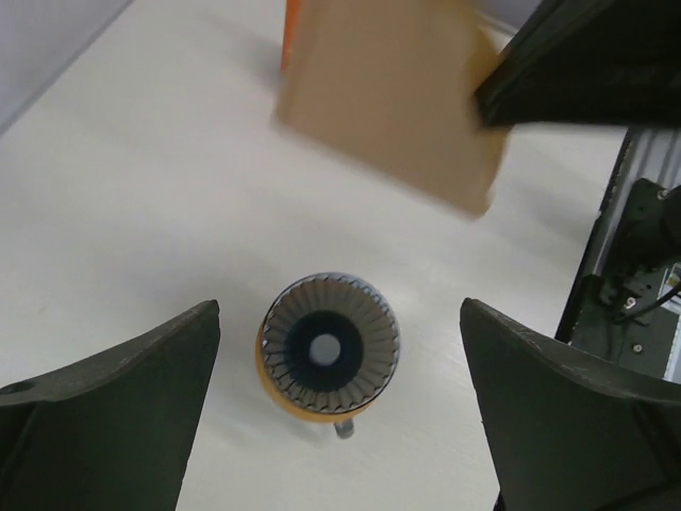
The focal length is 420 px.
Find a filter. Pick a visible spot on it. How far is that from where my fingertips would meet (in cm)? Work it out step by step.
Where the fingertips would meet: pixel (338, 308), depth ≈ 14.9 cm
Filter: pixel (327, 348), depth ≈ 35.5 cm
Forward = object depth - fingertip depth = 35.5 - 14.9 = 20.6 cm
Right of the fingertips ≈ -1.3 cm
Down from the fingertips ≈ 5.9 cm
Straight-line distance = sqrt(forward^2 + right^2 + down^2) = sqrt(20.6^2 + (-1.3)^2 + 5.9^2) = 21.5 cm
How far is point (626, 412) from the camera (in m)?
0.063
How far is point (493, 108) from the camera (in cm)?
17.2
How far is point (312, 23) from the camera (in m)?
0.151
